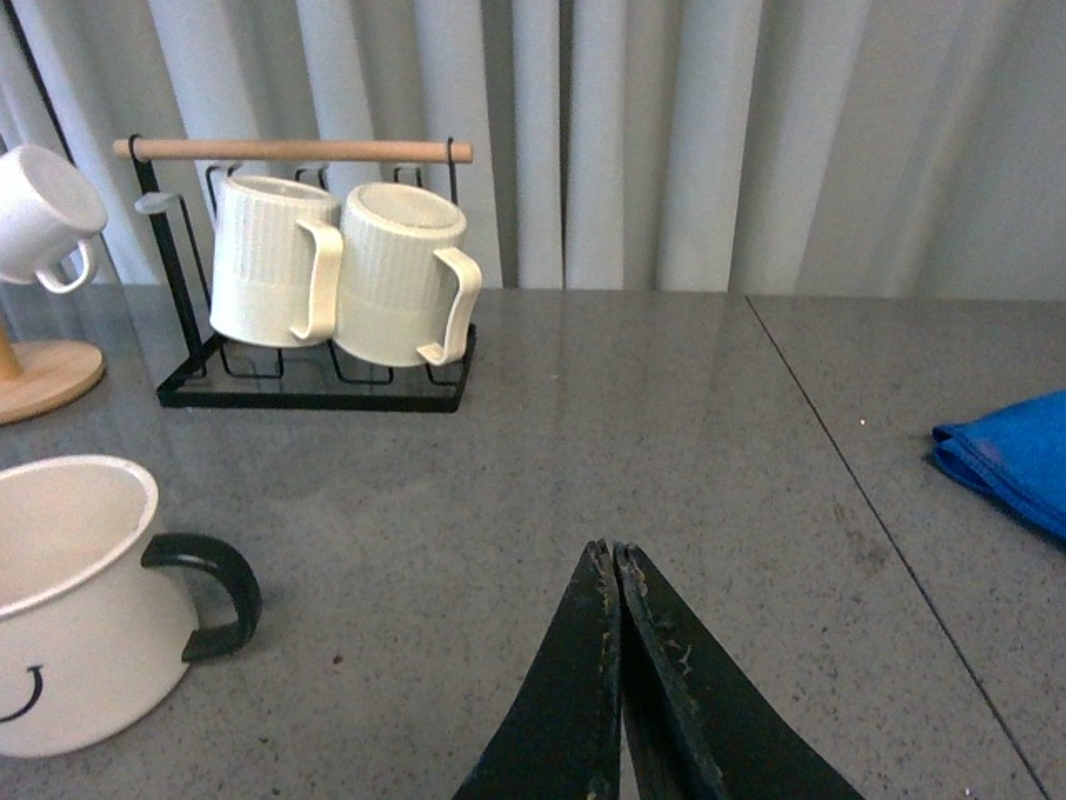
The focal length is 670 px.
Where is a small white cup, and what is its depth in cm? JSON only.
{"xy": [278, 242], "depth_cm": 42.0}
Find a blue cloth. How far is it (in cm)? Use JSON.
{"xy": [1008, 454], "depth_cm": 41.2}
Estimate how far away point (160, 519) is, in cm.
27.3
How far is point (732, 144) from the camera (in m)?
0.628
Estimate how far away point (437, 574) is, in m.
0.355
